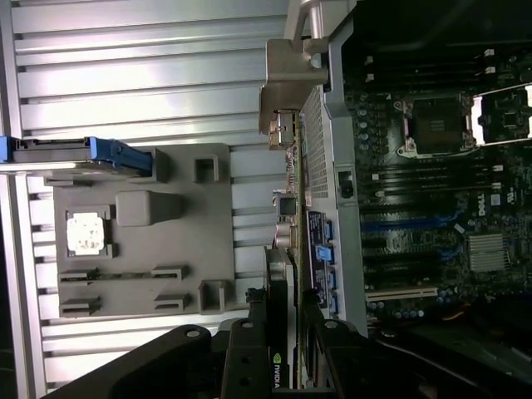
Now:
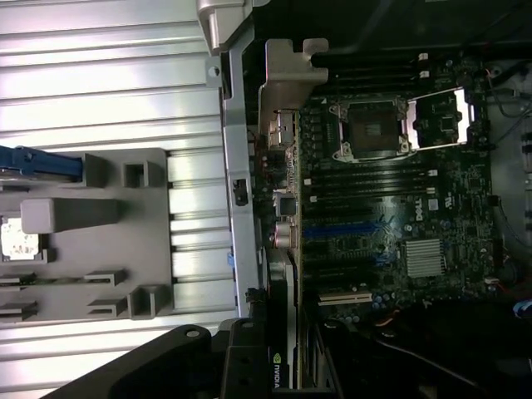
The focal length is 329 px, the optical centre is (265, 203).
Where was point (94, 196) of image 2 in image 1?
[157, 191]
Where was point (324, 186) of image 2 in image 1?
[390, 181]
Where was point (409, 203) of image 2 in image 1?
[472, 198]
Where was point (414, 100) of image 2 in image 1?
[480, 96]
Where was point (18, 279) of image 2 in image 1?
[85, 274]
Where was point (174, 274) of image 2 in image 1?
[237, 270]
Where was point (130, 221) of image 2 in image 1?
[192, 216]
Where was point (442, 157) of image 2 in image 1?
[505, 153]
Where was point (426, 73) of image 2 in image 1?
[492, 69]
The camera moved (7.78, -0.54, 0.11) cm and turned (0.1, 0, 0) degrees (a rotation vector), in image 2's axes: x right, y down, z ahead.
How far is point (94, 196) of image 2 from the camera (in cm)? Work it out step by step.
Same point in image 1: (157, 191)
Lens distortion: small
With the camera's turn undone = (157, 191) rotated by (-0.1, 0, 0) degrees = (157, 192)
Disparity in x = 157 − 94 = 63 px
Pixels from centre = 157 − 265 = -108 px
Depth = (focal length × move right − pixels from centre × move ahead) ÷ disparity = (329 × 7.78 − (-108) × 0.11) ÷ 63 = (2559.62 − (-11.88)) ÷ 63 = 2571.5 ÷ 63 = 40.8 cm
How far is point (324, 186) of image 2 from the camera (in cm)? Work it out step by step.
Same point in image 1: (390, 181)
Lens distortion: small
With the camera's turn undone = (390, 181) rotated by (-0.1, 0, 0) degrees = (390, 182)
Disparity in x = 390 − 324 = 66 px
Pixels from centre = 390 − 265 = 125 px
Depth = (focal length × move right − pixels from centre × move ahead) ÷ disparity = (329 × 7.78 − 125 × 0.11) ÷ 66 = (2559.62 − 13.75) ÷ 66 = 2545.87 ÷ 66 = 38.6 cm
